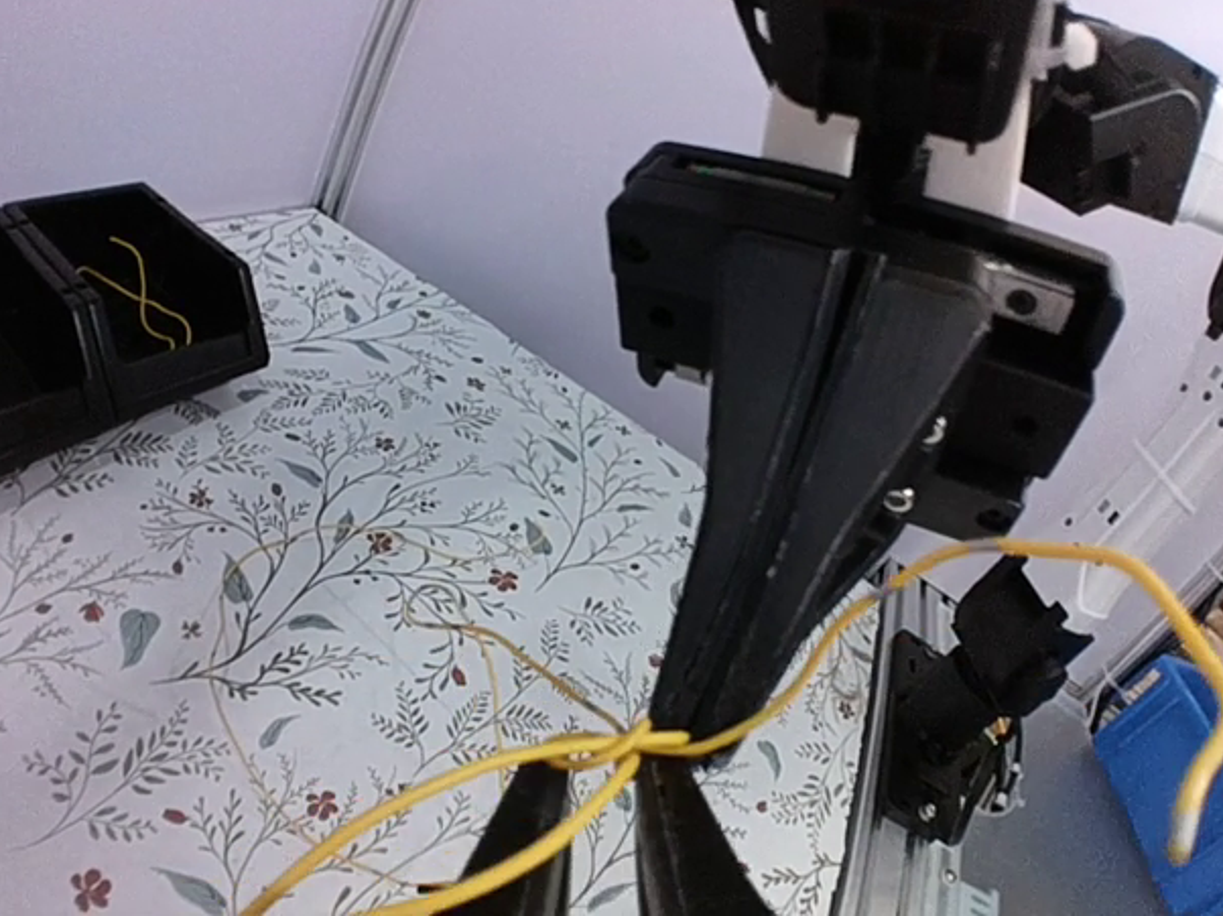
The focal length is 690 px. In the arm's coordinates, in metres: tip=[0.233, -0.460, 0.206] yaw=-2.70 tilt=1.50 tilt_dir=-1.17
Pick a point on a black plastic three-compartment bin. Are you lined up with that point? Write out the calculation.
Black plastic three-compartment bin: pixel (63, 362)
Spot straight below the gripper: (603, 769)
Offset right in the image ≈ -0.250 m
Offset up in the image ≈ 0.221 m
Image right, in the arm's axes = (cos(yaw), sin(yaw)) = (cos(-2.70), sin(-2.70)) = (-0.904, -0.427)
Image up, in the arm's axes = (-sin(yaw), cos(yaw)) = (0.427, -0.904)
Move = offset right × image right + offset up × image up = -0.250 × (-0.904, -0.427) + 0.221 × (0.427, -0.904) = (0.320, -0.093) m
New position = tip + move = (0.233, -0.460) + (0.320, -0.093) = (0.553, -0.553) m
Distance to move = √(0.320² + (-0.093)²) = 0.333 m
Lined up (within 0.02 m)? 0.333 ≥ 0.02, so no
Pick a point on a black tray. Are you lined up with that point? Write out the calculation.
Black tray: pixel (198, 277)
Spot straight below the gripper: (603, 769)
Offset right in the image ≈ -0.233 m
Offset up in the image ≈ 0.348 m
Image right, in the arm's axes = (cos(yaw), sin(yaw)) = (cos(-2.70), sin(-2.70)) = (-0.904, -0.427)
Image up, in the arm's axes = (-sin(yaw), cos(yaw)) = (0.427, -0.904)
Move = offset right × image right + offset up × image up = -0.233 × (-0.904, -0.427) + 0.348 × (0.427, -0.904) = (0.359, -0.215) m
New position = tip + move = (0.233, -0.460) + (0.359, -0.215) = (0.592, -0.675) m
Distance to move = √(0.359² + (-0.215)²) = 0.418 m
Lined up (within 0.02 m)? 0.418 ≥ 0.02, so no
